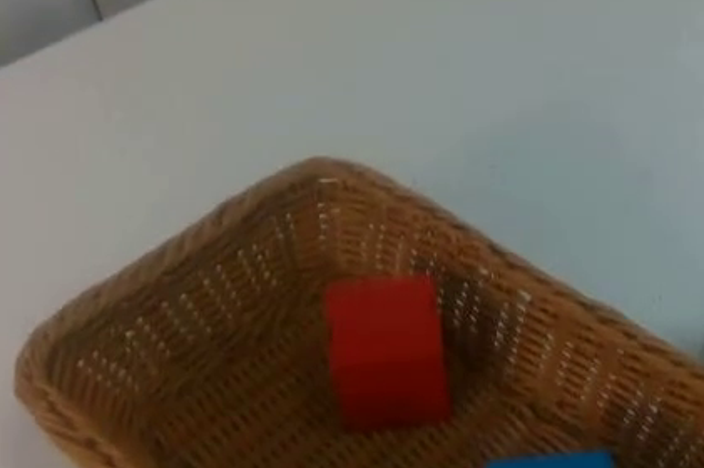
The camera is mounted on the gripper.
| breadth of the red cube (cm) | 4.8 |
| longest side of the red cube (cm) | 6.8 |
